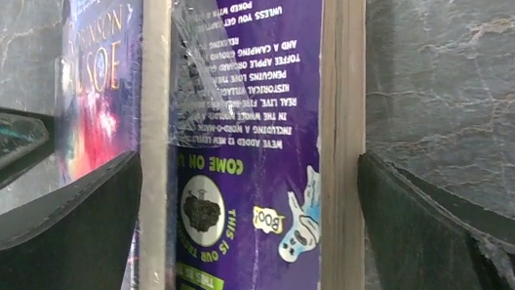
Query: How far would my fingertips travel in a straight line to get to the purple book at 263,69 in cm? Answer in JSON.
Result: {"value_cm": 3.2}
